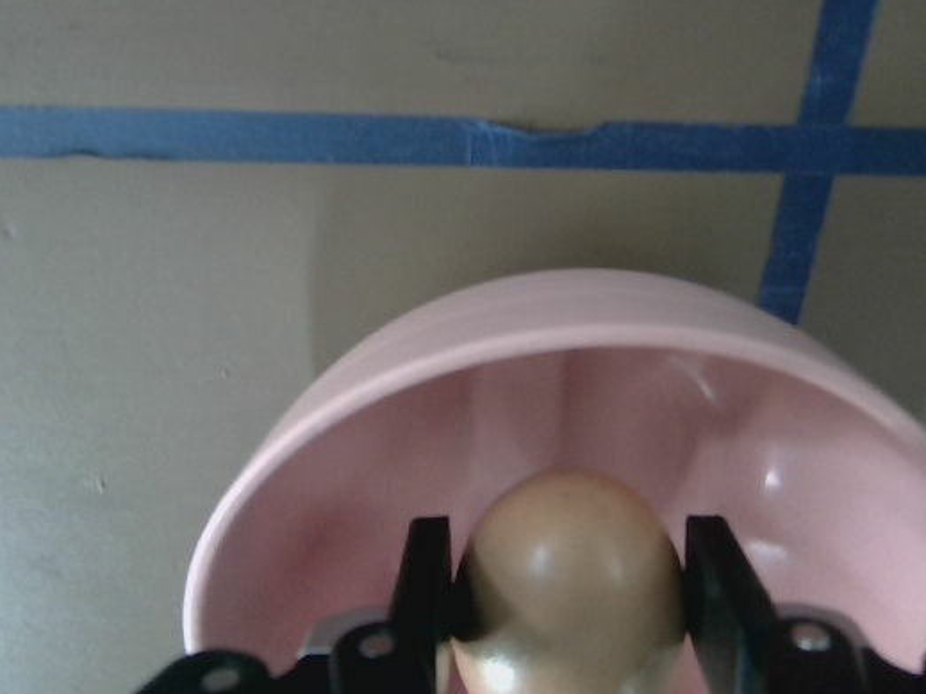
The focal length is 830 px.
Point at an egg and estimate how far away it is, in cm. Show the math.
Position in the image: (571, 568)
Edges: (459, 582), (678, 582)
Span in pixels = 678 - 459 = 219 px
Real span ~ 3.9 cm
Depth = focal length * real span / span in pixels = 830 * 3.9 / 219 = 14.8 cm
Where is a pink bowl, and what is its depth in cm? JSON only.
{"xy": [646, 380], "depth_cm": 17.2}
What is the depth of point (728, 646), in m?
0.128
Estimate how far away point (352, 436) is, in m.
0.165
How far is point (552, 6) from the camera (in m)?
0.142
